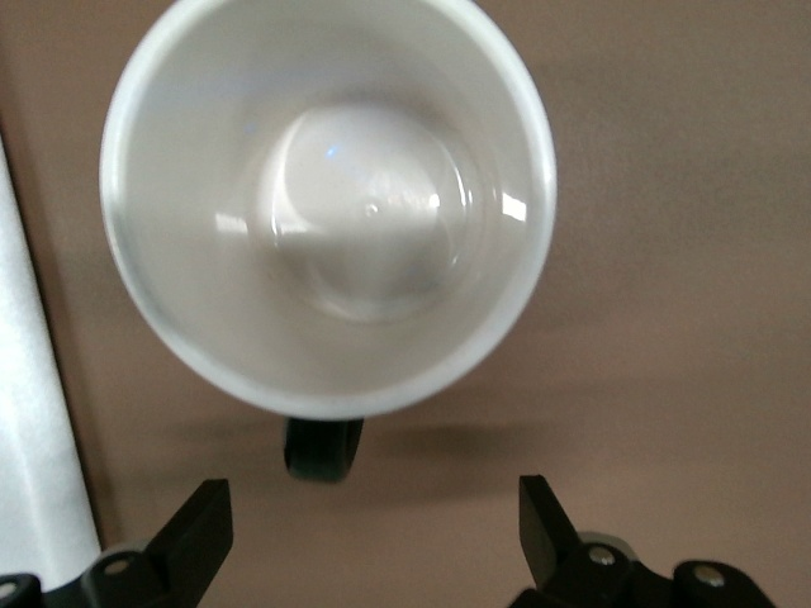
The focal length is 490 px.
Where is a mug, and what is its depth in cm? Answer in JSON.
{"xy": [327, 170], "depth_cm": 18.4}
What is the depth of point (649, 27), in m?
0.18
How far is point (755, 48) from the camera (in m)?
0.18
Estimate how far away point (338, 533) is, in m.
0.21
